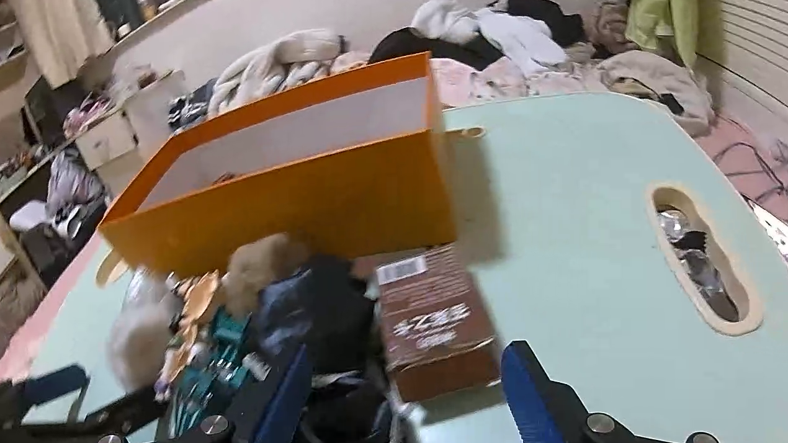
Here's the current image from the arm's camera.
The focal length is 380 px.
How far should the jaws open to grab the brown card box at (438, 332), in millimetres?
38 millimetres
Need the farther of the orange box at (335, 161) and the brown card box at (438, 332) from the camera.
The orange box
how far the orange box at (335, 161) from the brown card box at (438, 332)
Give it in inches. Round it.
3 inches
